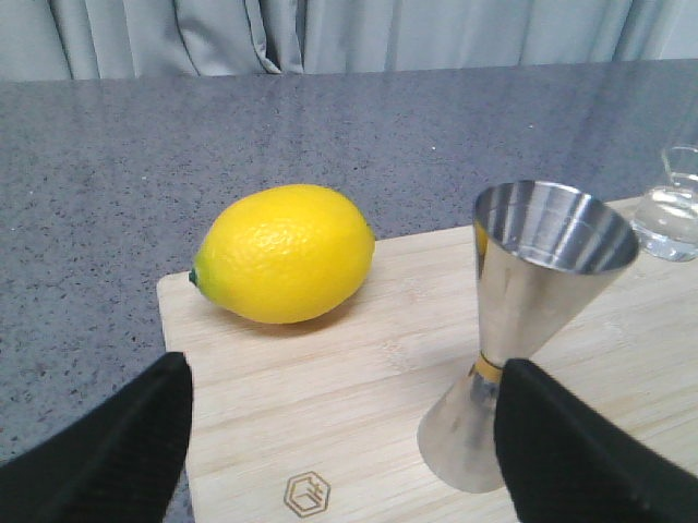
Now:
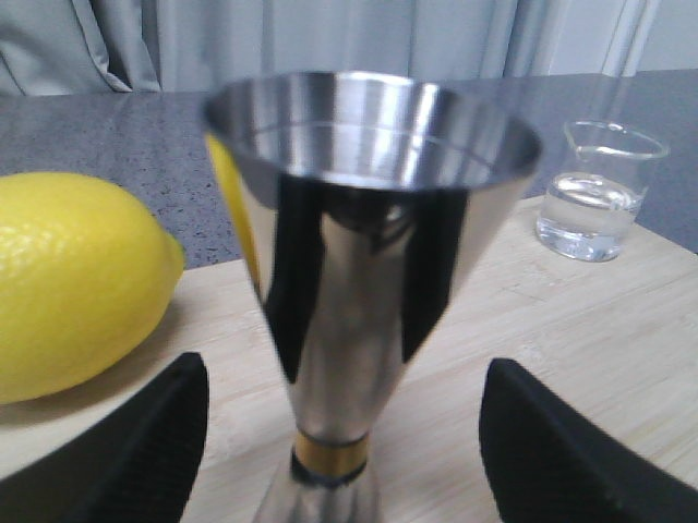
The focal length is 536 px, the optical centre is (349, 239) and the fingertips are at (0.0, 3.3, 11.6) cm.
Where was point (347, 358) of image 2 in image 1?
[517, 335]
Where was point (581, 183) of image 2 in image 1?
[673, 195]
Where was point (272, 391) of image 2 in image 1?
[429, 334]
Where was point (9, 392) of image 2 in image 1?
[286, 318]
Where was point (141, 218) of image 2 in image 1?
[358, 218]
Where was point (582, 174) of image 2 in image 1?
[675, 188]
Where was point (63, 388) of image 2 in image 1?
[312, 317]
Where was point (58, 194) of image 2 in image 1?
[318, 205]
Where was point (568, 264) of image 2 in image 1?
[652, 261]
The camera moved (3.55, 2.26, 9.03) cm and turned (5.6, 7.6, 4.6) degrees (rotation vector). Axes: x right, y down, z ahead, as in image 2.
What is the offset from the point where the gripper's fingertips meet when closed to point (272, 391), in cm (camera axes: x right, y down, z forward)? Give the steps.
Match in image 1: (429, 334)
Lens distortion: small
Without the rotation = (429, 334) rotated by (-5.6, -7.6, -4.6) degrees = (368, 384)
Disparity in x = 368 - 272 = 96 px
Pixels from centre = 368 - 349 = 19 px
Depth = (focal length * move right - pixels from centre * move ahead) / disparity = (536 * 3.55 - 19 * 9.03) / 96 = (1902.8 - 171.57) / 96 = 1731.23 / 96 = 18.0 cm
Right of the camera = (x - centre x) * depth / focal length = (272 - 349) * 18.0 / 536 = -2.6 cm
Down from the camera = (y - centre y) * depth / focal length = (391 - 239) * 18.0 / 536 = 5.1 cm
Offset = (right, down, depth) - fingertips = (-2.6, 5.1, 18.0) - (0.0, 3.3, 11.6) = (-2.6, 1.8, 6.4) cm
Is that point where the fingertips would close? no
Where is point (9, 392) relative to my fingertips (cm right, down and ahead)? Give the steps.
Match in image 1: (286, 318)
Lens distortion: small
Without the rotation = (286, 318) rotated by (-5.6, -7.6, -4.6) degrees = (219, 383)
Disparity in x = 219 - 9 = 210 px
Pixels from centre = 219 - 349 = -130 px
Depth = (focal length * move right - pixels from centre * move ahead) / disparity = (536 * 3.55 - (-130) * 9.03) / 210 = (1902.8 - (-1173.9)) / 210 = 3076.7 / 210 = 14.7 cm
Right of the camera = (x - centre x) * depth / focal length = (9 - 349) * 14.7 / 536 = -9.3 cm
Down from the camera = (y - centre y) * depth / focal length = (392 - 239) * 14.7 / 536 = 4.2 cm
Offset = (right, down, depth) - fingertips = (-9.3, 4.2, 14.7) - (0.0, 3.3, 11.6) = (-9.3, 0.9, 3.1) cm
Is that point where the fingertips would close? no
